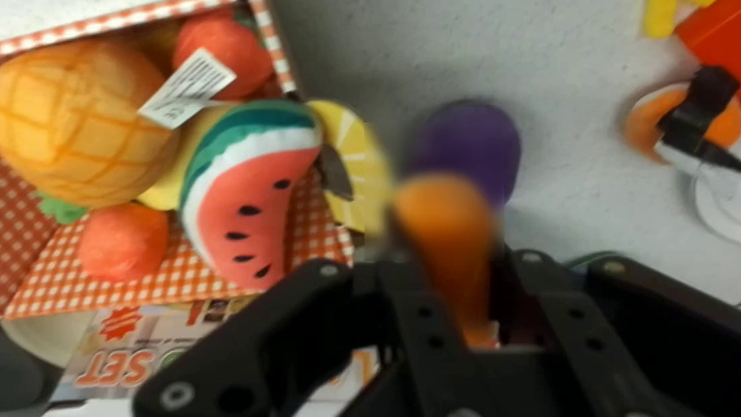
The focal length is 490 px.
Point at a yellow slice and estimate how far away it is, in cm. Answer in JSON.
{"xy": [361, 162], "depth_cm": 21.7}
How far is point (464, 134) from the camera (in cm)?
28.6
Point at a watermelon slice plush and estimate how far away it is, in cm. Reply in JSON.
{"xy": [250, 208], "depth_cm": 22.3}
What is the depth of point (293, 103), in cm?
20.9
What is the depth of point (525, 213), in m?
0.380
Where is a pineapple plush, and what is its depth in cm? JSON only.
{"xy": [75, 124], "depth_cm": 20.7}
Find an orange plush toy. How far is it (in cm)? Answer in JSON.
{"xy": [445, 222], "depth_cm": 14.4}
